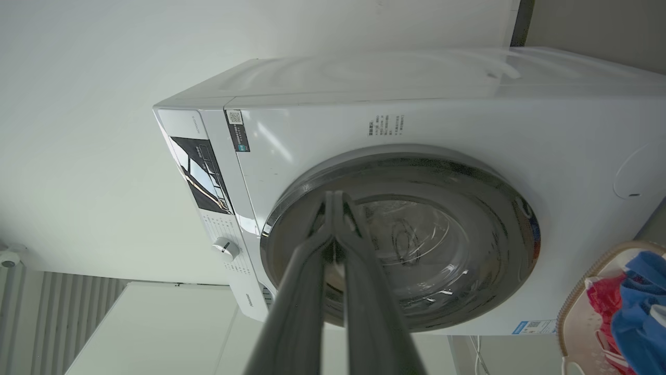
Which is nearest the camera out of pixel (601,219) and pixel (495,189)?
pixel (495,189)
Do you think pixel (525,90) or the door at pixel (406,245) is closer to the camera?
pixel (525,90)
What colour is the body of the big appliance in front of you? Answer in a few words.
White
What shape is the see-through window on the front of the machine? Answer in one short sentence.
The window is round.
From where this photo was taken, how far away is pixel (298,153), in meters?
0.393 m
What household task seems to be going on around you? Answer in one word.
Laundry
